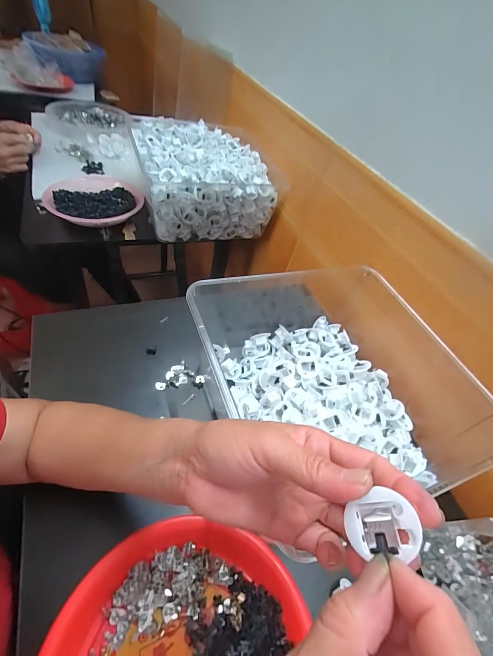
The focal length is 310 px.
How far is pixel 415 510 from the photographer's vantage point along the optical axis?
144 millimetres

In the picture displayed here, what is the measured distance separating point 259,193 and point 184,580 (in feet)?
2.084

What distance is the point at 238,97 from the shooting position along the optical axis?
2.582 feet

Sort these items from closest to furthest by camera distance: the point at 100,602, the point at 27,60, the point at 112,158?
the point at 100,602
the point at 112,158
the point at 27,60

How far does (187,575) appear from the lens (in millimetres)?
307

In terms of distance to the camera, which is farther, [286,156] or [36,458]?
[286,156]

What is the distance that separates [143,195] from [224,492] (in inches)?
26.37

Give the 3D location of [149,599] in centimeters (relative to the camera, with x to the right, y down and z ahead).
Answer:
(-9.2, 25.6, 29.1)

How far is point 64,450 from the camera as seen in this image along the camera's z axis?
279 mm

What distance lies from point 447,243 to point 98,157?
0.852m

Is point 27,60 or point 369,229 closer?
point 369,229

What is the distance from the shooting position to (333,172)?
0.552 metres

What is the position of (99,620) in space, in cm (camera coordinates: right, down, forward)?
(-13.1, 26.1, 27.5)

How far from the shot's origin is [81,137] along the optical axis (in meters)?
0.814

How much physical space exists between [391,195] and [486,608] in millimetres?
481

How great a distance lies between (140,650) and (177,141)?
77.1 centimetres

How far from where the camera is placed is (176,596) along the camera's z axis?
0.973 feet

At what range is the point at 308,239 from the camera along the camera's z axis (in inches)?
26.01

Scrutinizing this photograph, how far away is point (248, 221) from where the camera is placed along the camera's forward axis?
698mm

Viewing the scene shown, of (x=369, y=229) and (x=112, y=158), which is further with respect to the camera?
(x=112, y=158)

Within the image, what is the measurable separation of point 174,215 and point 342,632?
0.632m

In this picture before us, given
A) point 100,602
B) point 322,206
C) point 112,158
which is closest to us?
point 100,602

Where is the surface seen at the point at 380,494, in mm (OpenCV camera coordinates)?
(65, 81, 150)
